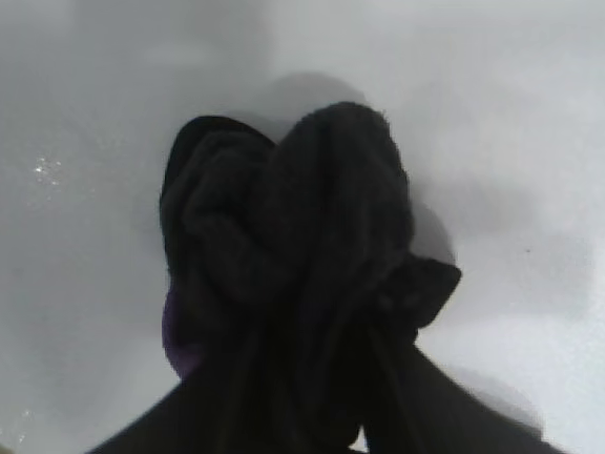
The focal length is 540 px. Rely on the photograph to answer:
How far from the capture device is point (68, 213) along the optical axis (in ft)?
0.508

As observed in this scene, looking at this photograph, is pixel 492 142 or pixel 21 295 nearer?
pixel 492 142

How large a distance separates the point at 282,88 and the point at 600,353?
10.2cm

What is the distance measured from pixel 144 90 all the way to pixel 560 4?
0.102 m

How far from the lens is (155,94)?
14.0 centimetres

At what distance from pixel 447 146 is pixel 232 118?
5.4cm

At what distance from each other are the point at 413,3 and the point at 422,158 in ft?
0.117

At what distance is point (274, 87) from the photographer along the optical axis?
13.3cm

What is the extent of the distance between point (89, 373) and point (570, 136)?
148 millimetres

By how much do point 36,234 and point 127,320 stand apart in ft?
0.120

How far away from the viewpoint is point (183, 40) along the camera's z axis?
13.5cm

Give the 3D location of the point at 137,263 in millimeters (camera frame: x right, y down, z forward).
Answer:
(-47, 10, 154)

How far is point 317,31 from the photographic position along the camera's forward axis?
0.422 ft

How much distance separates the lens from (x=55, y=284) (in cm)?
16.2

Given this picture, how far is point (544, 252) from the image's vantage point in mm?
131

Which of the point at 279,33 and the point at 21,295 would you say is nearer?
the point at 279,33

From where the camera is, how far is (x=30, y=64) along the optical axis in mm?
147

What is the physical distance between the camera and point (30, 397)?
0.174 meters

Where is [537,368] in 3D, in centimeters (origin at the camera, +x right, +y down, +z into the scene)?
(5.9, 3.5, 13.8)

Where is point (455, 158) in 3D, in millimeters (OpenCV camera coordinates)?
(37, -17, 129)
